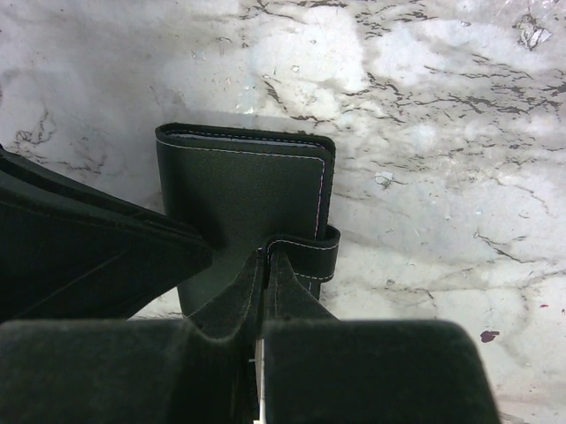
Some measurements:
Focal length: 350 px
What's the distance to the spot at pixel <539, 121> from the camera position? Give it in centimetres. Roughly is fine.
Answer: 13
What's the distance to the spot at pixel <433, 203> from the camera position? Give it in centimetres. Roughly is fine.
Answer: 15
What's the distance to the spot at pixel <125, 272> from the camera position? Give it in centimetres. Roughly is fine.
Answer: 12
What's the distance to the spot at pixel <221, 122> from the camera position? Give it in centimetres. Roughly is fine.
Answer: 15
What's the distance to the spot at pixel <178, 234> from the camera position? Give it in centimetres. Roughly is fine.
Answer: 14
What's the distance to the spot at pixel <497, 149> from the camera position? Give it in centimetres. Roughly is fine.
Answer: 13
